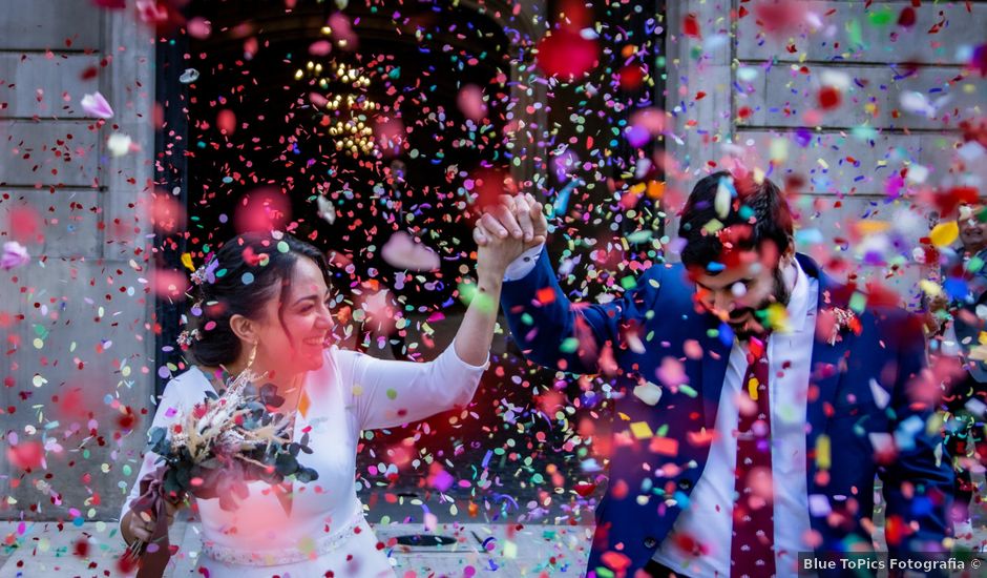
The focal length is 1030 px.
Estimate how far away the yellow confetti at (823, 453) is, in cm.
246.7
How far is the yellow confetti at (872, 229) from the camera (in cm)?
653.9
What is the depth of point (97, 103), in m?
5.84
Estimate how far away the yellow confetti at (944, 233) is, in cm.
391.8
